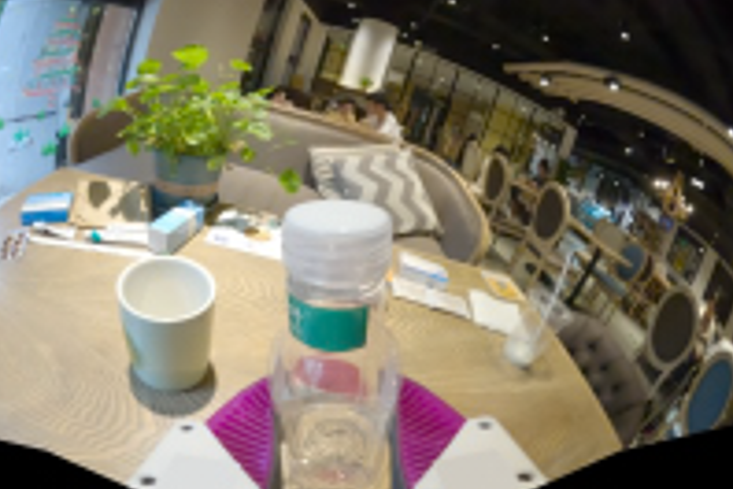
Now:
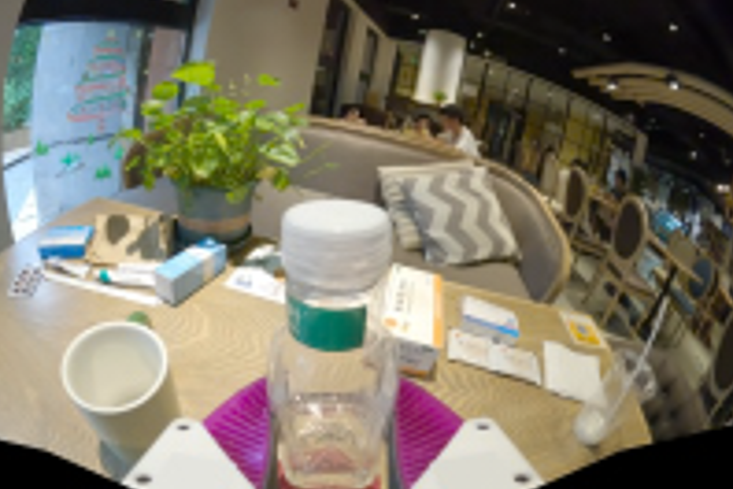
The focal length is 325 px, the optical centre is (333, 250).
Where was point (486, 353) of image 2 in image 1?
[423, 294]
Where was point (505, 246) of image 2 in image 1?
[427, 221]
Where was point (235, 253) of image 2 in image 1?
[208, 215]
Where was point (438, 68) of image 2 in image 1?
[367, 55]
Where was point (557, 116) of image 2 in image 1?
[482, 106]
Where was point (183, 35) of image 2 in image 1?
[133, 13]
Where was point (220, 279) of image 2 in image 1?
[200, 236]
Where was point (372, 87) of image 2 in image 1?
[298, 70]
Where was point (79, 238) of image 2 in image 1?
[62, 204]
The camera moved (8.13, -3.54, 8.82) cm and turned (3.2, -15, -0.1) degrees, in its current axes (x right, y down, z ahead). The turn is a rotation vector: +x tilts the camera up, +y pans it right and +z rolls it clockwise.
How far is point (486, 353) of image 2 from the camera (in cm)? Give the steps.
Same point in image 1: (423, 294)
Lens distortion: too large to triangulate
Depth by eye ≈ 38.5 cm
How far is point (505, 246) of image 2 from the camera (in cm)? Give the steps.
Same point in image 1: (427, 221)
Lens distortion: too large to triangulate
Depth by eye ≈ 109.6 cm
